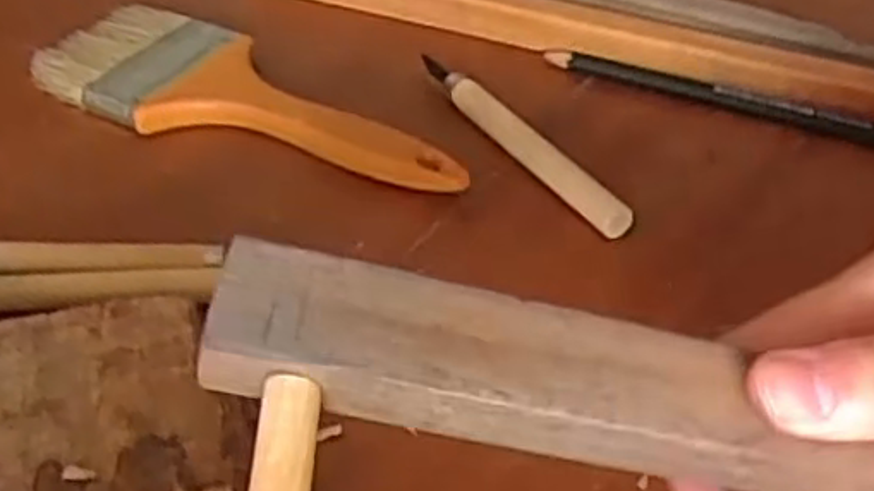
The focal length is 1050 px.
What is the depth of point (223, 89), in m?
0.411
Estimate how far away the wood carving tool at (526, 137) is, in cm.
40.6
